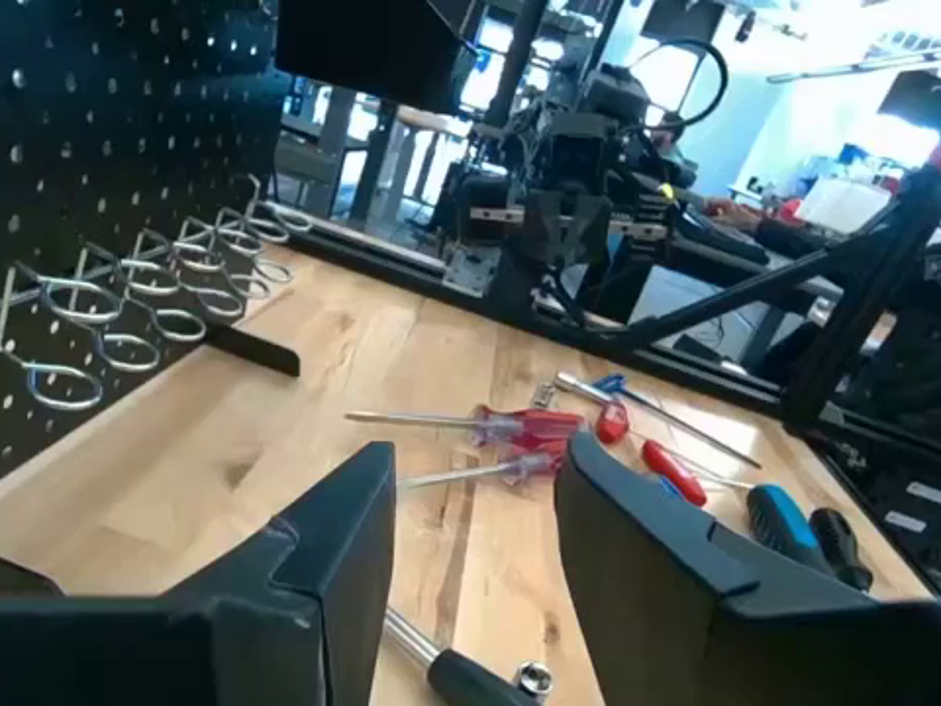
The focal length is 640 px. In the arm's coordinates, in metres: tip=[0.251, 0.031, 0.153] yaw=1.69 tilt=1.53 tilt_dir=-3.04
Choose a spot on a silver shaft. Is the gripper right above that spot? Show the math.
Silver shaft: at (416, 646)
Where the gripper would land: below the picture
Offset right in the picture ≈ 0.035 m
Offset up in the picture ≈ 0.122 m
Picture right, in the arm's axes = (cos(yaw), sin(yaw)) = (cos(1.69), sin(1.69)) = (-0.119, 0.993)
Picture up, in the arm's axes = (-sin(yaw), cos(yaw)) = (-0.993, -0.119)
Move = offset right * picture right + offset up * picture up = 0.035 * (-0.119, 0.993) + 0.122 * (-0.993, -0.119) = (-0.125, 0.020) m
Goal = tip + move = (0.251, 0.031) + (-0.125, 0.020) = (0.126, 0.051) m
Distance to move = sqrt((-0.125)^2 + 0.020^2) = 0.127 m
Lined up (within 0.02 m)? 0.127 >= 0.02, so no
